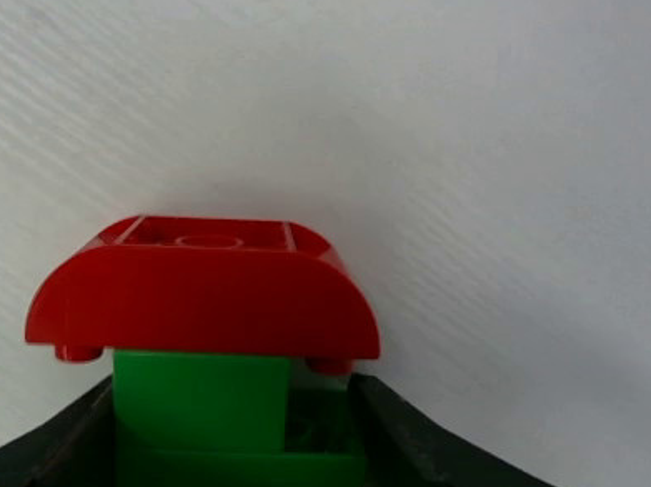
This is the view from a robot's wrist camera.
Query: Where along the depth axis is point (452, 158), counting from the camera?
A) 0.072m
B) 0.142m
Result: B) 0.142m
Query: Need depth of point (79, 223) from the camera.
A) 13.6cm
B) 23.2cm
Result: A) 13.6cm
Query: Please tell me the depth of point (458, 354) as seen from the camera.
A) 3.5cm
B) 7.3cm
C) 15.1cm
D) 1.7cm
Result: C) 15.1cm
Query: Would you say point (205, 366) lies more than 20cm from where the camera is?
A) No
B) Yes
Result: A) No
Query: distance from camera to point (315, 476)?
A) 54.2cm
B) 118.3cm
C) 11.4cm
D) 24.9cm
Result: C) 11.4cm
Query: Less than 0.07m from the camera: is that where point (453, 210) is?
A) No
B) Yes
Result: A) No
